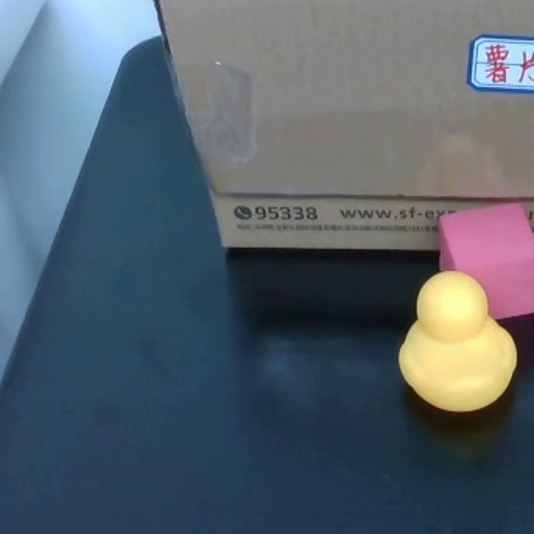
Query: Width across the yellow duck, please. (in cm) Tell me briefly.
Result: Approximately 4cm.
Query: What depth would a depth sensor at the camera report for the yellow duck in cm? Tell me briefly.
Result: It's 36cm away.
